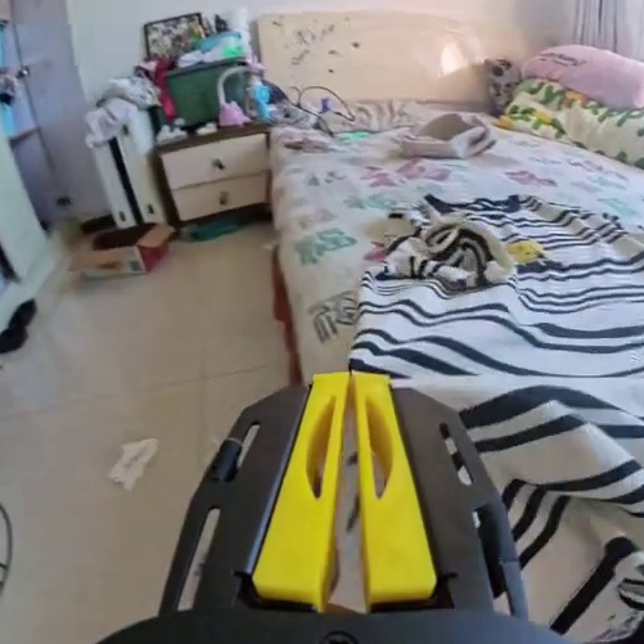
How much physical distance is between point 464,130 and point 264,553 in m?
1.238

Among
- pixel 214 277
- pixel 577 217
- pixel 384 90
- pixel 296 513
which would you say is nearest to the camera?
pixel 296 513

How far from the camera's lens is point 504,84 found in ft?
5.928

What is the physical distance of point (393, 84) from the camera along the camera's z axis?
1.948 metres

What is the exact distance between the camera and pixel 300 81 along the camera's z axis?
187.2 centimetres

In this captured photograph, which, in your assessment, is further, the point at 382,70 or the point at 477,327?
the point at 382,70

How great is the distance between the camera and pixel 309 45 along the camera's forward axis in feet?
5.827

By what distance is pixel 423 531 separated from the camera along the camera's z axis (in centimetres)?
6.4

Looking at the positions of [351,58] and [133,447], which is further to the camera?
[351,58]

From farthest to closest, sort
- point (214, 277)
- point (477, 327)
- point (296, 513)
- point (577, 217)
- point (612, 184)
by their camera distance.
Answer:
1. point (214, 277)
2. point (612, 184)
3. point (577, 217)
4. point (477, 327)
5. point (296, 513)

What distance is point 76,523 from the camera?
0.709 meters

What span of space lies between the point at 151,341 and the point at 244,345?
0.376 meters

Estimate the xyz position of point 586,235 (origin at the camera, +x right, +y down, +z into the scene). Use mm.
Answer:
(455, -163, 518)

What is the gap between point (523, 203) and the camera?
2.102 ft

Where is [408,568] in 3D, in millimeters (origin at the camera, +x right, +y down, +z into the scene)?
(16, 46, 57)

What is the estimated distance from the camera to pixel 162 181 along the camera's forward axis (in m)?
1.728

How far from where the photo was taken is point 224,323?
4.102 ft

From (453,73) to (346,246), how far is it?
2.188 meters

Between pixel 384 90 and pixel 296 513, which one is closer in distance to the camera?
pixel 296 513

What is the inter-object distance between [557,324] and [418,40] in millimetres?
2301

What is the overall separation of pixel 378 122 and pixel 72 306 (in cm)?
164.9

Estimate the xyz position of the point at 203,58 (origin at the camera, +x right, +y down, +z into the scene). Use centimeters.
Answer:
(-61.7, -134.9, 154.0)

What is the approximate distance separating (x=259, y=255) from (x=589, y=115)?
168.4 centimetres
